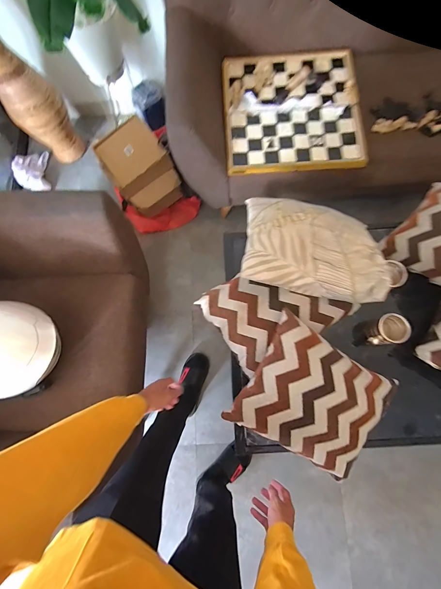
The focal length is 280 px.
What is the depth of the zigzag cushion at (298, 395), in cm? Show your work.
Opposite edges: (258, 365), (369, 433)
Physical size ≈ 30.9 cm
Apparent size = sqrt((369 - 258)^2 + (433 - 365)^2) = 130 px
Distance from the camera = focal length * physical size / apparent size = 280 * 30.9 / 130 = 66.6 cm
